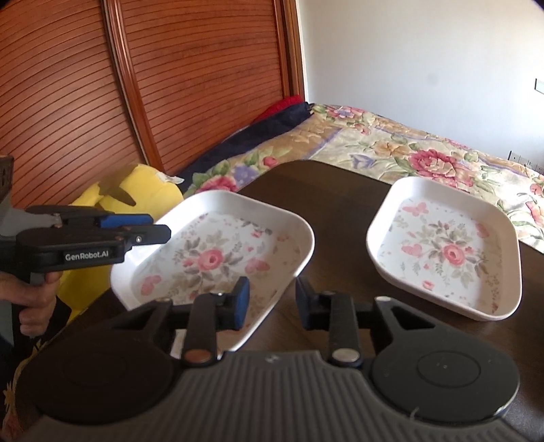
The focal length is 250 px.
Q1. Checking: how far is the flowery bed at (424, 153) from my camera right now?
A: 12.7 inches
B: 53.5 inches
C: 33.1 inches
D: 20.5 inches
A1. C

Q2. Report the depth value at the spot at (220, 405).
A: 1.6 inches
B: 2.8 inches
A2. A

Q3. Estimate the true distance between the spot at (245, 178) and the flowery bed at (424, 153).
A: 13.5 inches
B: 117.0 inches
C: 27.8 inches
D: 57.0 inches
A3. C

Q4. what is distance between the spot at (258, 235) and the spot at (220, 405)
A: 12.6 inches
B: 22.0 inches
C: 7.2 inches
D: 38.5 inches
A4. C

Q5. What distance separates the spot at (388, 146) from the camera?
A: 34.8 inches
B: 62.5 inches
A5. A

